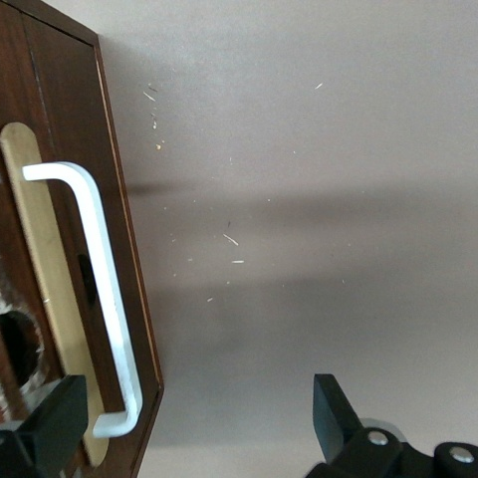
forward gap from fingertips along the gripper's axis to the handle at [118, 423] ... 6.0 centimeters.
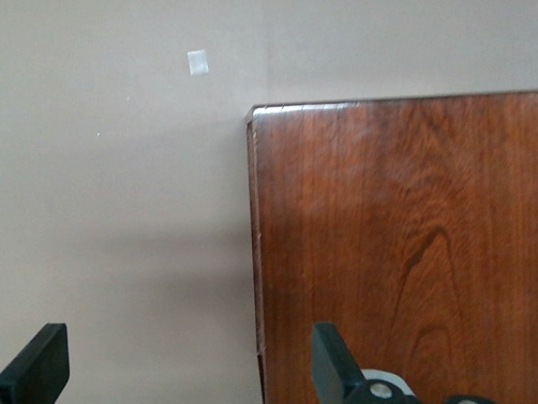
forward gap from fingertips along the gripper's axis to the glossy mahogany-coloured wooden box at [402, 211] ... 19.7 centimeters.
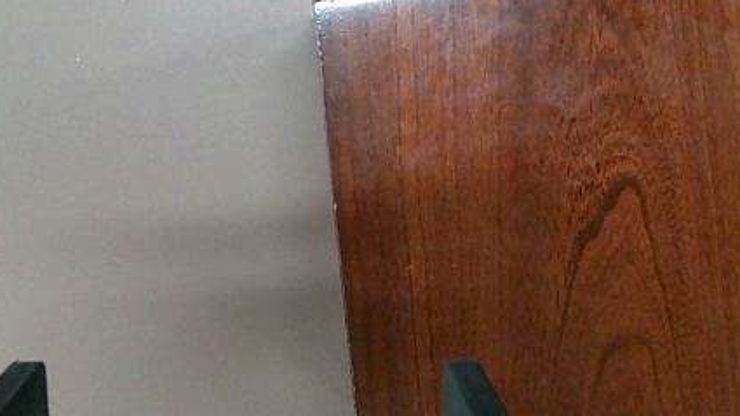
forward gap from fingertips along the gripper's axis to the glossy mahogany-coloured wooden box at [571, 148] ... 19.8 centimeters.
